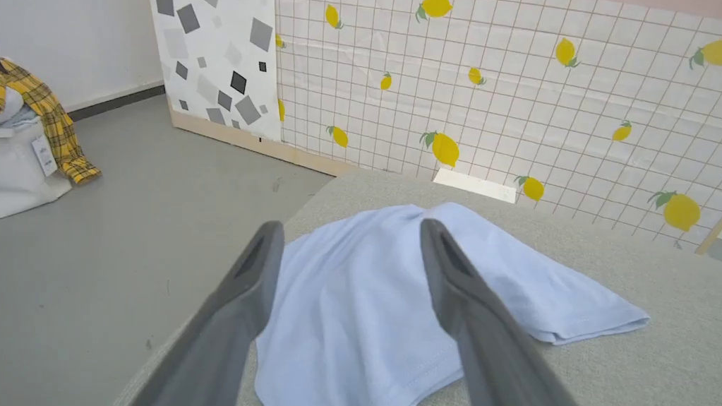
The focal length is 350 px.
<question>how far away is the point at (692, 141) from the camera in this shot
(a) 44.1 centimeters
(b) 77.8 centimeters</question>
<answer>b</answer>
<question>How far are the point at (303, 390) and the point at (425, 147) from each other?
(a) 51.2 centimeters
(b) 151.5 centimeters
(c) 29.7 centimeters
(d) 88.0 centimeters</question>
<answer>d</answer>
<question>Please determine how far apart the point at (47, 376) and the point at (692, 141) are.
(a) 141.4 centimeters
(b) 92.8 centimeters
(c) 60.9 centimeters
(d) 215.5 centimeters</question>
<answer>a</answer>
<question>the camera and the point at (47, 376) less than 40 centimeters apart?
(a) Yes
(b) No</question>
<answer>b</answer>
